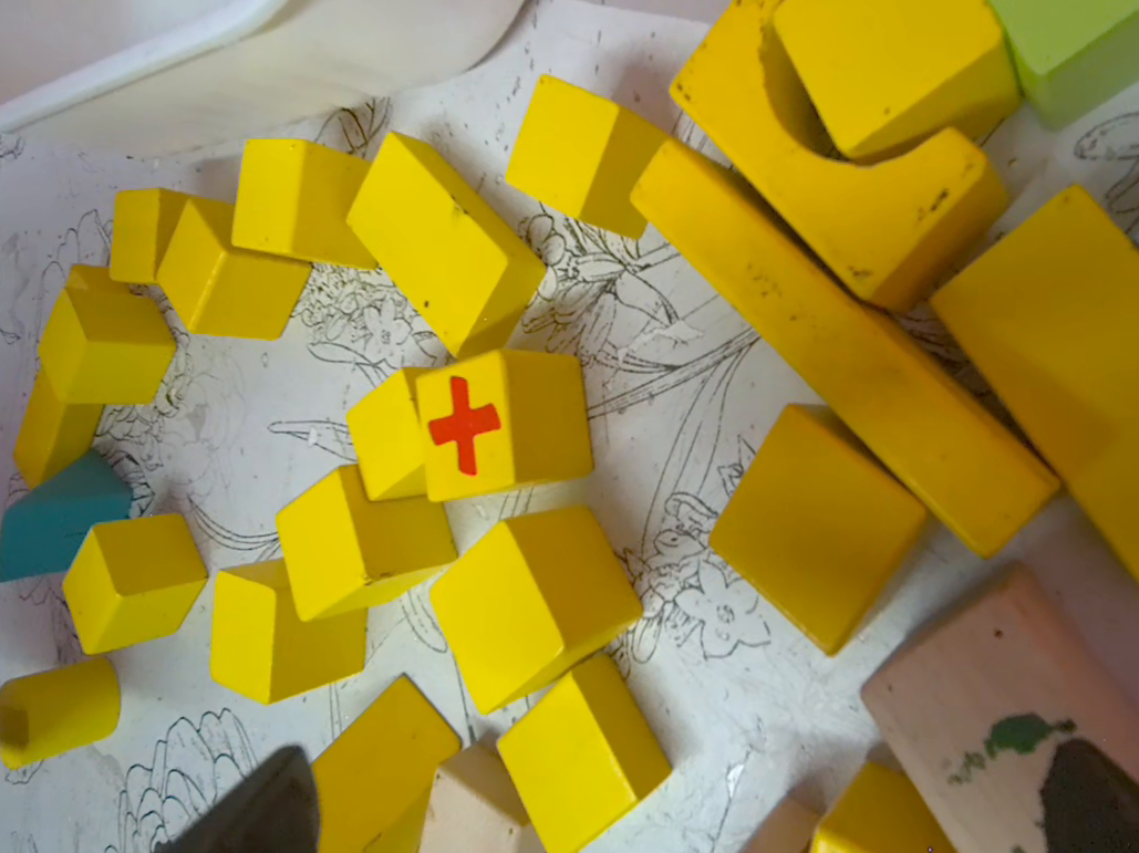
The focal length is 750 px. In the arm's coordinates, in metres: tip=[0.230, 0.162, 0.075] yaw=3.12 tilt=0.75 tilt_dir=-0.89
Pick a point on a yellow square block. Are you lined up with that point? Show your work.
Yellow square block: at (818, 528)
Going straight down, the gripper lands at: (854, 656)
Error right in the picture ≈ 0.003 m
Error up in the picture ≈ 0.028 m
Picture right, in the arm's axes = (cos(yaw), sin(yaw)) = (cos(3.12), sin(3.12)) = (-1.000, 0.022)
Picture up, in the arm's axes = (-sin(yaw), cos(yaw)) = (-0.022, -1.000)
Move = error right × picture right + error up × picture up = 0.003 × (-1.000, 0.022) + 0.028 × (-0.022, -1.000) = (-0.004, -0.028) m
Target = tip + move = (0.230, 0.162) + (-0.004, -0.028) = (0.226, 0.134) m
Distance to move = √((-0.004)² + (-0.028)²) = 0.028 m
Lined up (within 0.02 m)? 0.028 ≥ 0.02, so no
